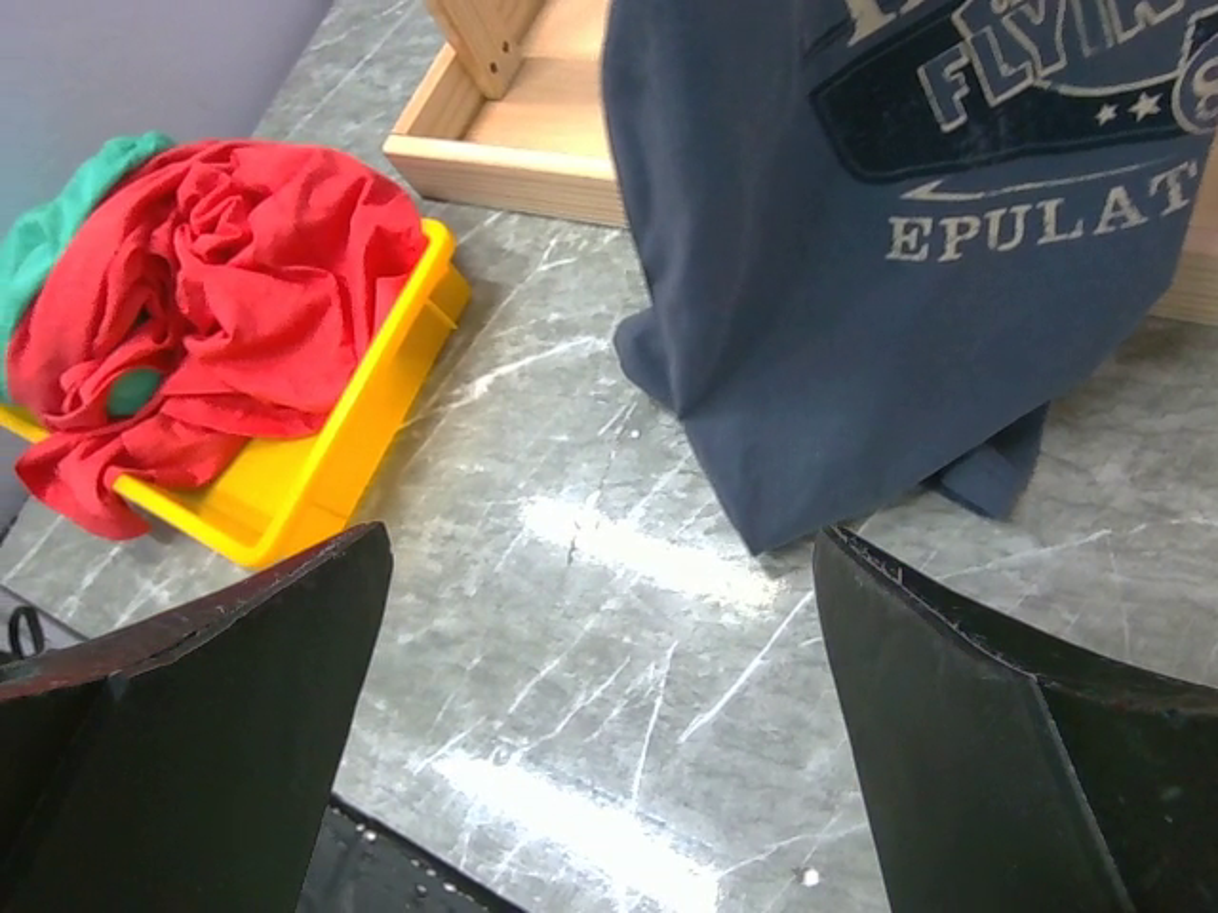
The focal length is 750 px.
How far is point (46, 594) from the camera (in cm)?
57.5
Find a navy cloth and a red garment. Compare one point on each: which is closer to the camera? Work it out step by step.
Navy cloth: pixel (906, 219), depth ≈ 27.7 cm
Red garment: pixel (242, 267), depth ≈ 50.0 cm
Depths: 27.7 < 50.0
Answer: navy cloth
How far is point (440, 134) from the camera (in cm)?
58.1
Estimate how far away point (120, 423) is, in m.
0.528
